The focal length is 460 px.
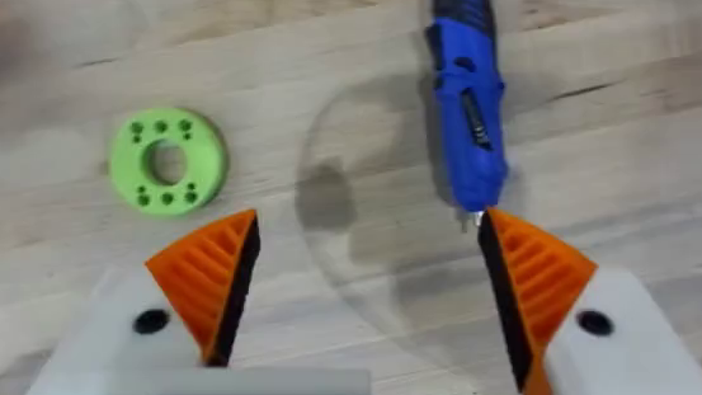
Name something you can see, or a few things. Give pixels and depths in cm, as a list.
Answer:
- screwdriver [466, 97]: 34.8 cm

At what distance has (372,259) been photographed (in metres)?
0.405

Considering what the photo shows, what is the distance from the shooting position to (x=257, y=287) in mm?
407

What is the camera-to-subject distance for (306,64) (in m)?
0.388

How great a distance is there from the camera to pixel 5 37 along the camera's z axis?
1.272 feet

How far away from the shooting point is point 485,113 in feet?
1.150

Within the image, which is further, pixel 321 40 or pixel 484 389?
pixel 484 389

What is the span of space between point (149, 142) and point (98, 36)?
4.01 inches

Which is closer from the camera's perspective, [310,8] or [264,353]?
[310,8]

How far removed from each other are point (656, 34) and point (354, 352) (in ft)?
1.229

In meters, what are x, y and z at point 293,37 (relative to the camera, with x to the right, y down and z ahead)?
(-0.047, -0.133, 0.386)

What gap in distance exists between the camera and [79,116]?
1.291ft

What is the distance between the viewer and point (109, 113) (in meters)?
0.393

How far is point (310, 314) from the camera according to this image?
41.0cm

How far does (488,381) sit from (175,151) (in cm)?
34.1

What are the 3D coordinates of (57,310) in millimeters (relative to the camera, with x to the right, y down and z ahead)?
(-256, 99, 410)

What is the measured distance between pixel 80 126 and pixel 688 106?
20.28 inches
